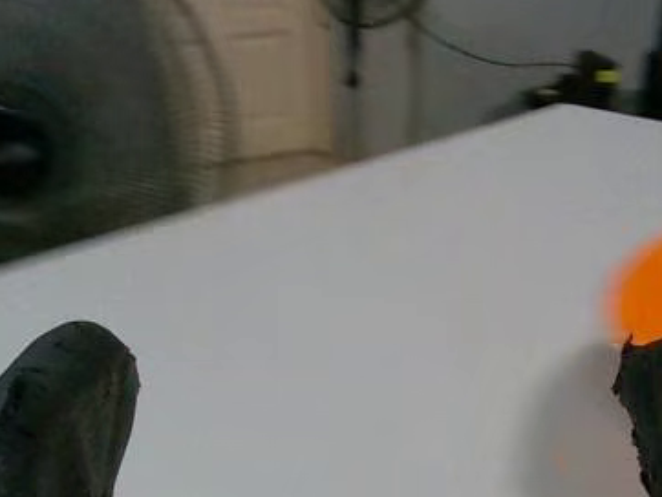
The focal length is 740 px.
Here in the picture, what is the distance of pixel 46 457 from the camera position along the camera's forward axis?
7.1cm

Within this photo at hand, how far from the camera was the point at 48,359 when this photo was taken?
0.272 feet

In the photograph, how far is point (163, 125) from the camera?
74.7cm

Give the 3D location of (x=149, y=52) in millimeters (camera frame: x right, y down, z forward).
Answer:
(-174, -186, 721)

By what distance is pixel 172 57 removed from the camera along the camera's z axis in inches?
28.56

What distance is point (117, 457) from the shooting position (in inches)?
3.68

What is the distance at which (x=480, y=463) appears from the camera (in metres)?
0.276

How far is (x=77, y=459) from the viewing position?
7.9 centimetres

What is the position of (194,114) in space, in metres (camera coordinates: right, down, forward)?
(-0.136, -0.132, 0.750)

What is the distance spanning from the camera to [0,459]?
66mm

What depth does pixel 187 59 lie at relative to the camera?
73.1cm
